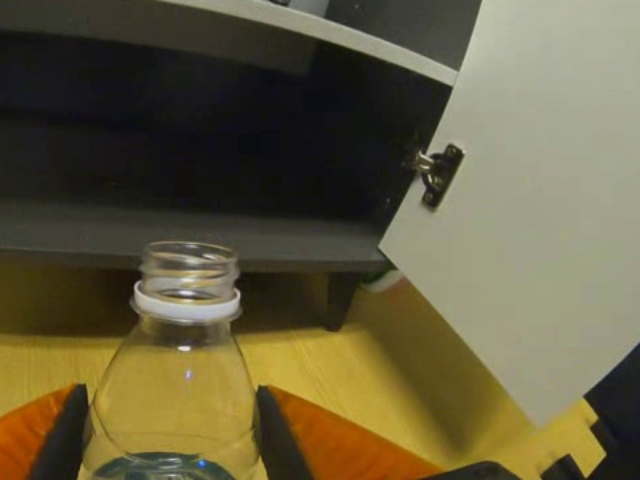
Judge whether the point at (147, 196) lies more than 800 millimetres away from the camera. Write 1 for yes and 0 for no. 0
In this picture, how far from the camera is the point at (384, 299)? 556 millimetres.
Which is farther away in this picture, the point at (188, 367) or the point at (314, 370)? The point at (314, 370).
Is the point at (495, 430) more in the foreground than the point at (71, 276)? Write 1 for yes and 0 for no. 0
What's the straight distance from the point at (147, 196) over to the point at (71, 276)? 137 millimetres.
